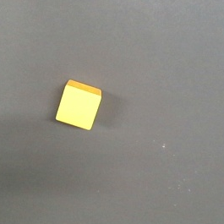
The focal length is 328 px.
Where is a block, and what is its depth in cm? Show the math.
Pixel: (79, 105)
Edge pixels: (61, 99), (98, 111)
Size in pixels = sqrt((98 - 61)^2 + (111 - 99)^2) = 39 px
Physical size: about 5.2 cm
Depth = focal length * physical size / size in pixels = 328 * 5.2 / 39 = 43.7 cm
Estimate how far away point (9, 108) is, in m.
0.494
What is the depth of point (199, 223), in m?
0.546
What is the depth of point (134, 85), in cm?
48.2
